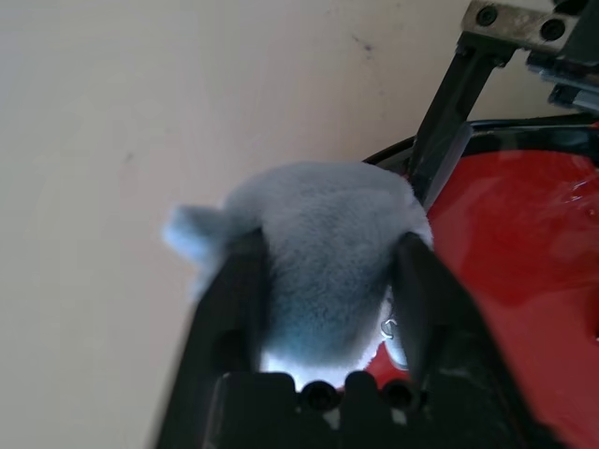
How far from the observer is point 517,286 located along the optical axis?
0.155m

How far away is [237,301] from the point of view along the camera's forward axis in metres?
0.086

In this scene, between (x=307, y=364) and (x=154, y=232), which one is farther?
(x=154, y=232)

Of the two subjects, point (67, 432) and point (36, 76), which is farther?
point (36, 76)

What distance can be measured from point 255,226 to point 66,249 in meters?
0.174

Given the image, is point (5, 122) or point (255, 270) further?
point (5, 122)

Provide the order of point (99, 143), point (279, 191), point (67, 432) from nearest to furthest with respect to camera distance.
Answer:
point (279, 191), point (67, 432), point (99, 143)

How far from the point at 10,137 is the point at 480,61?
331 millimetres

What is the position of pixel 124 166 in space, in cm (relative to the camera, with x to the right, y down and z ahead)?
(-11.9, -4.0, 25.0)

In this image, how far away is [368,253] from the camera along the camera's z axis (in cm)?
11.6

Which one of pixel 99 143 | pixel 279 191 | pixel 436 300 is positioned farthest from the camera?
pixel 99 143

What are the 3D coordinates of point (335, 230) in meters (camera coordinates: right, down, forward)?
(0.011, 0.001, 0.116)

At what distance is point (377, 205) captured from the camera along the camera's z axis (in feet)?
0.402

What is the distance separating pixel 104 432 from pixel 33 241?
0.441 ft

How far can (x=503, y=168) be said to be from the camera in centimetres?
17.1

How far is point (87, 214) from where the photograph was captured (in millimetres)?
241

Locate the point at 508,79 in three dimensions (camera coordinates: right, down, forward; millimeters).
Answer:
(116, -82, 204)

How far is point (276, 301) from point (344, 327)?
22 millimetres

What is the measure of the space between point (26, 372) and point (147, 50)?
241 millimetres

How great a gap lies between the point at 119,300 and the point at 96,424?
0.063m

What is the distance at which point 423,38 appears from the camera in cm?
23.3

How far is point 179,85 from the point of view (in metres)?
0.269

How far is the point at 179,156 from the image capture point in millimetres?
242
